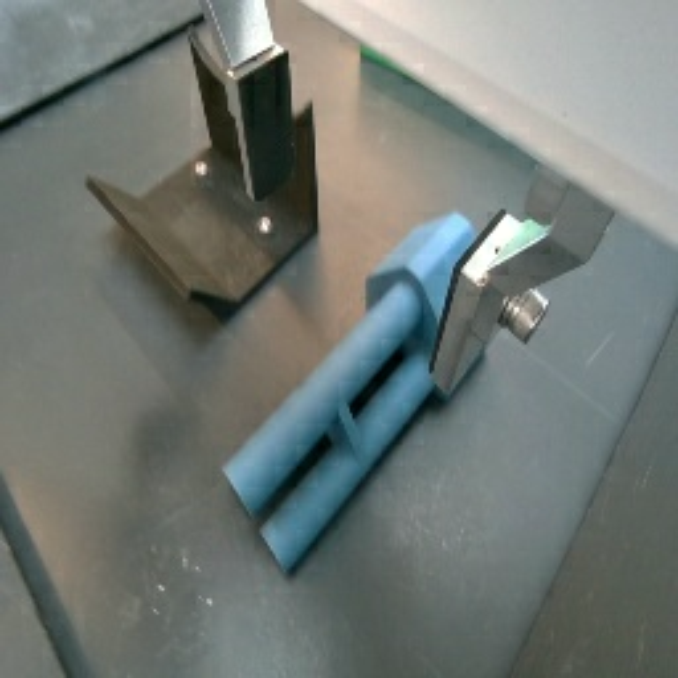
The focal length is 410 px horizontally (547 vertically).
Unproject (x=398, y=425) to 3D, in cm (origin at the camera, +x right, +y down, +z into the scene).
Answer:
(3.4, 3.3, 21.0)

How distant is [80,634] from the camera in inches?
7.29

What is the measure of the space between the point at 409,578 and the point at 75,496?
0.174 m

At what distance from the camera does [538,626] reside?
6.79 inches

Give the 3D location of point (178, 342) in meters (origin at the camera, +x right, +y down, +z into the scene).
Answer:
(-0.096, 0.002, 0.259)

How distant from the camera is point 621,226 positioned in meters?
0.295

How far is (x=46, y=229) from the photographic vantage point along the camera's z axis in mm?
313

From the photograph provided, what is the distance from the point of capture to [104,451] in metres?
0.226

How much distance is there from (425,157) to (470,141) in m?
0.043

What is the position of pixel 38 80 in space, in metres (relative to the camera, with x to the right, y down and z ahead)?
(-0.276, -0.182, 0.385)

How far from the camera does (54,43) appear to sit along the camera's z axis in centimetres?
39.3

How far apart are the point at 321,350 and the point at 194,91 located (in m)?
0.269

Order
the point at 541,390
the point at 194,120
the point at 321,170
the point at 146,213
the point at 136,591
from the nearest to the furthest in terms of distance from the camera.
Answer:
1. the point at 136,591
2. the point at 541,390
3. the point at 146,213
4. the point at 321,170
5. the point at 194,120

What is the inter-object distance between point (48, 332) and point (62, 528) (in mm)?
107

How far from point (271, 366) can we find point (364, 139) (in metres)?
0.187

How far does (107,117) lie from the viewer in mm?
382

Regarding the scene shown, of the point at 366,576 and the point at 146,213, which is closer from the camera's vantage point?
the point at 366,576

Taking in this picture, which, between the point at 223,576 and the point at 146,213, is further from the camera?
the point at 146,213

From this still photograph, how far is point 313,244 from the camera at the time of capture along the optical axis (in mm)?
296

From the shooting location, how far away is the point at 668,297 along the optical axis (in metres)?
0.264

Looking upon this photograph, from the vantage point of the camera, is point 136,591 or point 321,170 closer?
point 136,591

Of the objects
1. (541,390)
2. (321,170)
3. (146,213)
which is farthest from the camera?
(321,170)

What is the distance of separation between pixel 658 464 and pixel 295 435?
0.167m
